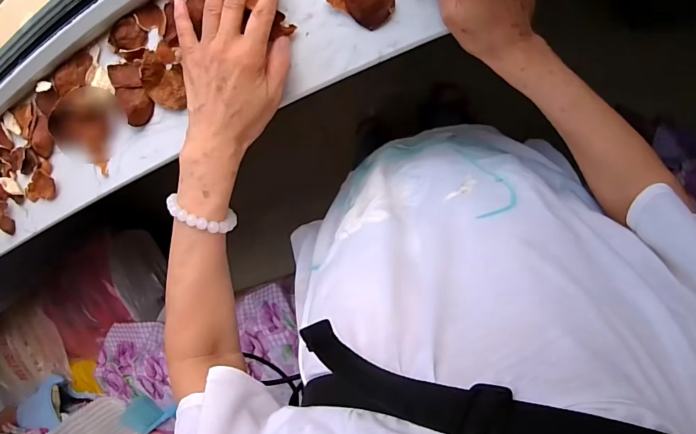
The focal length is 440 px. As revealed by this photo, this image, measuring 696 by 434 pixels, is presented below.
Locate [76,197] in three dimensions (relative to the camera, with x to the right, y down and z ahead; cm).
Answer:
(-32.1, -1.0, 44.2)

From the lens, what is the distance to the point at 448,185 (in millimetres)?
373

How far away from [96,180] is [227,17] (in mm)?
250

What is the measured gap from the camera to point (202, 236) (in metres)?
0.35

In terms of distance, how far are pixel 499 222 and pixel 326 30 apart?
0.723 ft

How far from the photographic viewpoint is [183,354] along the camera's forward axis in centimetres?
35.2

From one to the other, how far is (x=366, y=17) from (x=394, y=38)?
0.102 ft

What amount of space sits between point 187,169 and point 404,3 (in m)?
0.23

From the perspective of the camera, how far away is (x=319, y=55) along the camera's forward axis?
36.3 centimetres

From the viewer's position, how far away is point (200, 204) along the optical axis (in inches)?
13.61

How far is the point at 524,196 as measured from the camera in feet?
1.01

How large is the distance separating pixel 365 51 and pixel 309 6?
2.64 inches

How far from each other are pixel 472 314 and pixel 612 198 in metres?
0.22

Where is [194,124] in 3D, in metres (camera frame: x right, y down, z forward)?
(-0.129, -0.073, 0.344)

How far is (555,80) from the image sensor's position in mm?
319

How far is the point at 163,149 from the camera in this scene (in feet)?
1.35

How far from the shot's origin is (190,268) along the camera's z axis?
35.0cm

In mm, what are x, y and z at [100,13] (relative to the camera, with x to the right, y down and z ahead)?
(-248, -186, 341)
